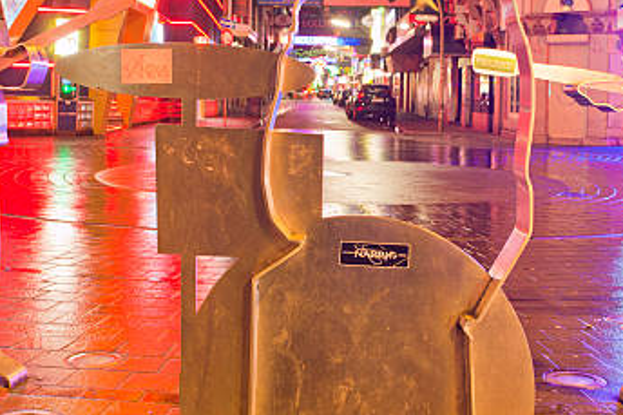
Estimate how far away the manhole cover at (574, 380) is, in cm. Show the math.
Edges: (542, 376), (606, 383)
Real span ≈ 33.0 cm
Apparent span = √((606 - 542)² + (383 - 376)²) = 64 px
Focal length ≈ 720 px
Depth = focal length × real span / apparent span = 720 × 33.0 / 64 = 371.2 cm
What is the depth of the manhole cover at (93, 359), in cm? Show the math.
Edges: (66, 359), (120, 359)
Real span ≈ 29.1 cm
Apparent span = 120 - 66 = 54 px
Depth = focal length × real span / apparent span = 720 × 29.1 / 54 = 388.0 cm
